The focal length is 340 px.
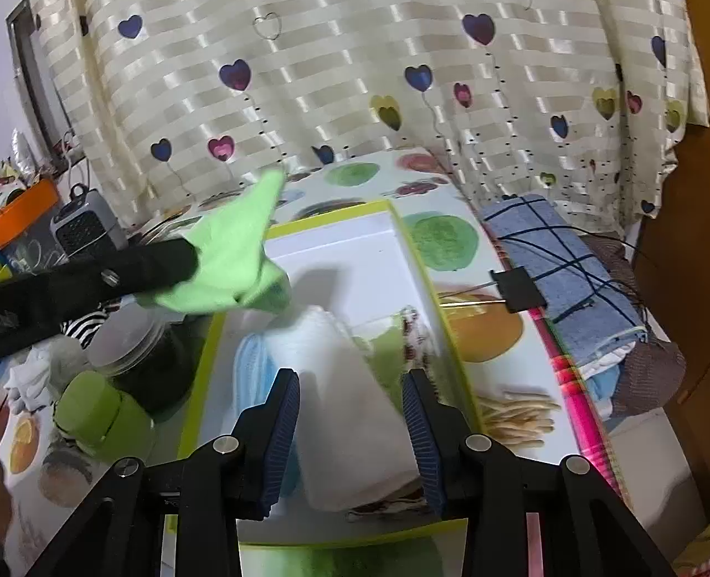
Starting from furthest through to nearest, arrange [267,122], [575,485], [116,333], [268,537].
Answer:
[267,122], [116,333], [268,537], [575,485]

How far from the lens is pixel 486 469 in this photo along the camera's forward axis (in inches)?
2.60

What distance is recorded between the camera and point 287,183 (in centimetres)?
54.0

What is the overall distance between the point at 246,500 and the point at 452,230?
30.3 cm

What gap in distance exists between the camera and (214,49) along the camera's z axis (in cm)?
46.4

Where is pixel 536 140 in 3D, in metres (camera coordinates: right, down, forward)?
(0.359, -0.293, 0.559)

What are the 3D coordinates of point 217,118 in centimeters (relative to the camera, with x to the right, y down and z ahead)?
(-25.3, -31.8, 54.1)

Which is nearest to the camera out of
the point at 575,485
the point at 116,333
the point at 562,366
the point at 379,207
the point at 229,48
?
the point at 575,485

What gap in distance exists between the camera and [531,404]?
0.541 ft

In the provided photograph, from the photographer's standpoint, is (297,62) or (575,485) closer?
(575,485)

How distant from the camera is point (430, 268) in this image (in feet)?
0.931

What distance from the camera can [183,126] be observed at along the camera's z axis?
527 mm

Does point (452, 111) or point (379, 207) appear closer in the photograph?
point (379, 207)

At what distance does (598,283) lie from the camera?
1.479 feet

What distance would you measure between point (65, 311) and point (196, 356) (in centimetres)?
19.9

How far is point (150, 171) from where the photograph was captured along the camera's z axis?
569mm

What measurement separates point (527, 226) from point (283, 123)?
1.578 ft

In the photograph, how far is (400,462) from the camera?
11.8 centimetres

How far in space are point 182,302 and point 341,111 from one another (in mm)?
542

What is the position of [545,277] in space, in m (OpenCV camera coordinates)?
(0.302, -0.018, 0.482)

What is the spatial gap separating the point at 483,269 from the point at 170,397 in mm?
264

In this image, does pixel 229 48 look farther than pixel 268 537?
Yes

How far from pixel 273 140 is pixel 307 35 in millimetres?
214
